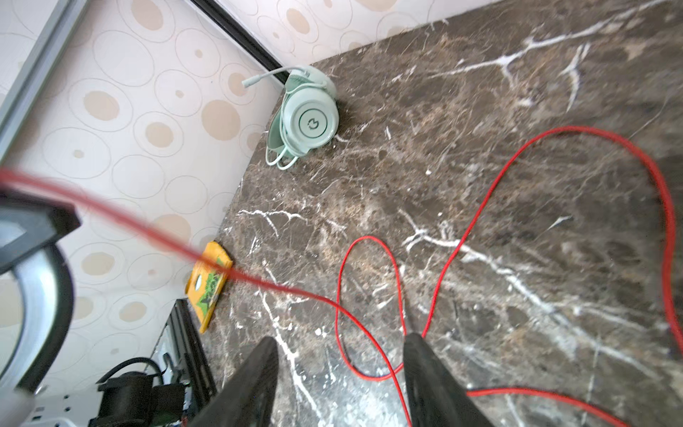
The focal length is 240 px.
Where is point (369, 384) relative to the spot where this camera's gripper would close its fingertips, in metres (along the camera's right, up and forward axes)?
(0.033, -0.131, 0.172)

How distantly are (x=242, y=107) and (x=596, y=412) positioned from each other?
851 millimetres

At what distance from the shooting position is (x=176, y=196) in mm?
670

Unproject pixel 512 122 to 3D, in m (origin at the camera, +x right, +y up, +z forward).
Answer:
(0.184, 0.089, 0.258)

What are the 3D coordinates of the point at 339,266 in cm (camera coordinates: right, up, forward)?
(-0.1, -7.6, 34.9)

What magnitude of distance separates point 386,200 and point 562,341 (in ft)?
0.701

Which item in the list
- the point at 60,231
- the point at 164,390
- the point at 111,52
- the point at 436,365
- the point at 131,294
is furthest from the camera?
the point at 131,294

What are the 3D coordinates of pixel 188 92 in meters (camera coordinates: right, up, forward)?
(-0.405, 0.294, 0.637)

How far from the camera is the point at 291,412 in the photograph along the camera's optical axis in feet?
1.056

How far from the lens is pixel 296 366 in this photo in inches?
13.47

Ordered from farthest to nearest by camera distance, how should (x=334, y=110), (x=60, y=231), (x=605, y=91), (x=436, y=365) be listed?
1. (x=334, y=110)
2. (x=605, y=91)
3. (x=60, y=231)
4. (x=436, y=365)

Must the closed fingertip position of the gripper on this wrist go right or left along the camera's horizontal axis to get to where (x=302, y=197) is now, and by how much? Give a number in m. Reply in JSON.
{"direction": "left", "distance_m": 0.074}

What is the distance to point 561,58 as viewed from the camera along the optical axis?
247 millimetres

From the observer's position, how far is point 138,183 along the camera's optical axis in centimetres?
61.1

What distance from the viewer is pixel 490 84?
0.949ft

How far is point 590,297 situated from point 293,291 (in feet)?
1.137

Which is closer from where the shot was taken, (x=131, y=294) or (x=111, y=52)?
(x=111, y=52)

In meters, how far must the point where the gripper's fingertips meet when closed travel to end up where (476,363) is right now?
0.184

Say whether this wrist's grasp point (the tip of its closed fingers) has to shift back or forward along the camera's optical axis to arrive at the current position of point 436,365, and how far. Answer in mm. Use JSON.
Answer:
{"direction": "back", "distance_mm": 20}

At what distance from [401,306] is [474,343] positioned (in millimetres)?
76

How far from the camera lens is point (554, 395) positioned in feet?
0.567

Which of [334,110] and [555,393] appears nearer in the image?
[555,393]

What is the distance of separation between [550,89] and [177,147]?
77.1 centimetres

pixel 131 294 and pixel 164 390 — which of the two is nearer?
pixel 164 390

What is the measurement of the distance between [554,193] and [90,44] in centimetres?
84.6

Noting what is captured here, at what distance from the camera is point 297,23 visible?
1.795ft

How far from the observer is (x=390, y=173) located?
34.5cm
